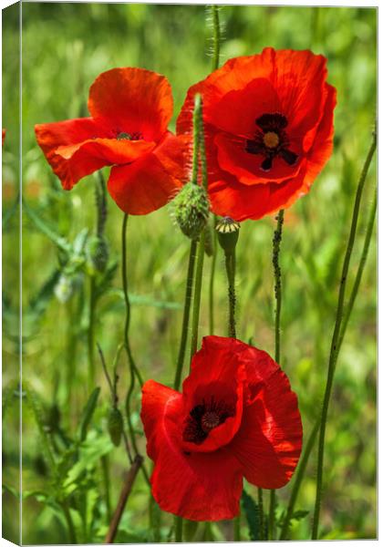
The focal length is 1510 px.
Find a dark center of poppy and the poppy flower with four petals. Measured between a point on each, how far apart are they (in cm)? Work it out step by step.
Dark center of poppy: pixel (271, 140), depth ≈ 65.4 cm
Poppy flower with four petals: pixel (222, 431), depth ≈ 61.4 cm
Offset in the image plane ≈ 12.4 cm
Depth offset = 65.4 - 61.4 = 4.0 cm
Straight-line distance = √(offset in the image plane² + depth offset²) = √(12.4² + 4.0²) = 13.0 cm
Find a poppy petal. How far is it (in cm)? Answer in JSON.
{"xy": [183, 469], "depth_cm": 62.6}
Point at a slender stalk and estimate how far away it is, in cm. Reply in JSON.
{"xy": [337, 330], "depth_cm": 65.5}
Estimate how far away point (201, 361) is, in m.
0.63
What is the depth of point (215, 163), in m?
0.65
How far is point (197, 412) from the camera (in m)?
0.65
